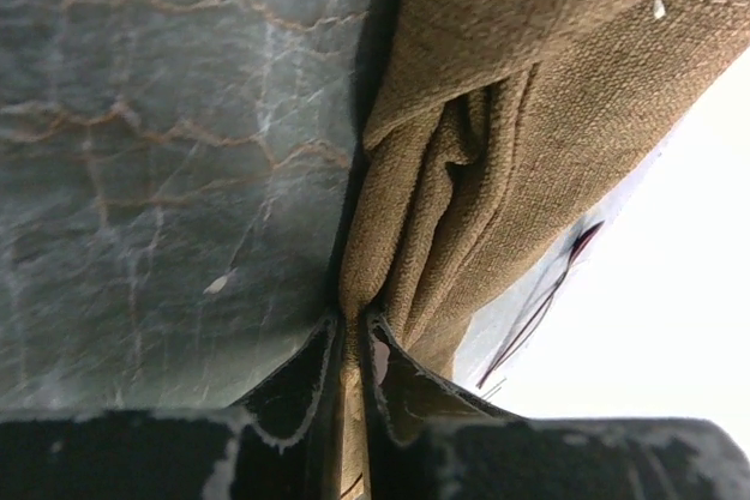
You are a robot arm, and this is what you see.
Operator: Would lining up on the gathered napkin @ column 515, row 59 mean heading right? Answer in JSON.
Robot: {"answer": true}
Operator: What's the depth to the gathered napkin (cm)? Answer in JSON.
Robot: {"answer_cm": 8.9}
